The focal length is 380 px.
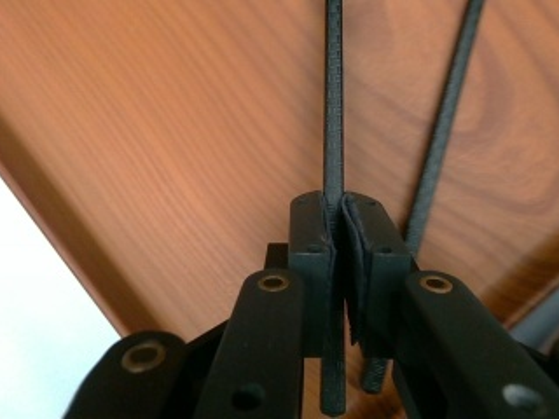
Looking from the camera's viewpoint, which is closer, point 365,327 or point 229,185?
point 365,327

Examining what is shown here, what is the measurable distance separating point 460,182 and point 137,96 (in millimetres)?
109

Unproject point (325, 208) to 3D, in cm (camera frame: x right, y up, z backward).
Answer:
(1.2, 0.0, -9.3)

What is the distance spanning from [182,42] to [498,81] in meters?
0.105

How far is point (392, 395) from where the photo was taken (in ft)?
0.338

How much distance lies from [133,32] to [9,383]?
12.1 cm

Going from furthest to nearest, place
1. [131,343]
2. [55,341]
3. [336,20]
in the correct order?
1. [55,341]
2. [336,20]
3. [131,343]

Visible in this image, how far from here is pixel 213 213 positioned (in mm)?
123

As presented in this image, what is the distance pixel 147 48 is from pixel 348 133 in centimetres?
7.2

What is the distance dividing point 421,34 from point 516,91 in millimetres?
36

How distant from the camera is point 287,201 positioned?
121 millimetres

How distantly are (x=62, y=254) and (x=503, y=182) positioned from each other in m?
0.138

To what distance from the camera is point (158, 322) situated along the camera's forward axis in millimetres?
121

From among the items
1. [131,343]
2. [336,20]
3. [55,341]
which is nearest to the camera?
[131,343]

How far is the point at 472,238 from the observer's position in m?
0.117

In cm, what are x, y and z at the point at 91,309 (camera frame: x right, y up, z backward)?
(-6.0, -3.2, -12.5)

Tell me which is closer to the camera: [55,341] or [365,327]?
[365,327]

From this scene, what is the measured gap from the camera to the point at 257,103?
0.124m

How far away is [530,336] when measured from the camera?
11.4 centimetres

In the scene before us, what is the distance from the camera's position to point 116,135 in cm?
12.7

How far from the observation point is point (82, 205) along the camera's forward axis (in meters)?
0.126

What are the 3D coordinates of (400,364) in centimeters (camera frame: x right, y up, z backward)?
(2.4, -3.0, -7.3)
